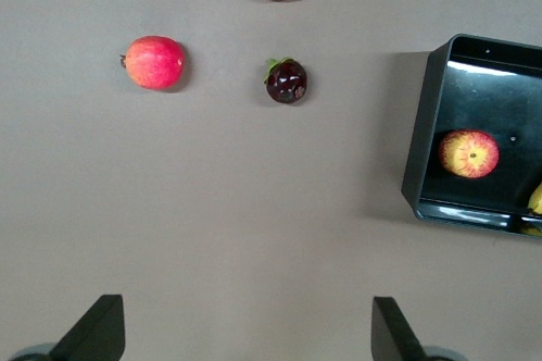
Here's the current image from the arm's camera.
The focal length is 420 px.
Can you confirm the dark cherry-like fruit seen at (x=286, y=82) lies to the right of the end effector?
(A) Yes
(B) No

A

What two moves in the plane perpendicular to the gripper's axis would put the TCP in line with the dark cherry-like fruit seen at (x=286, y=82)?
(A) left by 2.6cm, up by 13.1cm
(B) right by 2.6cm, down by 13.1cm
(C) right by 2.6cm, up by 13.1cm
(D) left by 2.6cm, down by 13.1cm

C

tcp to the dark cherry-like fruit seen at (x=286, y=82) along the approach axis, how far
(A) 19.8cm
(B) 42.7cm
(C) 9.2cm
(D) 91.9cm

B

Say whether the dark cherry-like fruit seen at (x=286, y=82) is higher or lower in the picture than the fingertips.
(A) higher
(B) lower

A

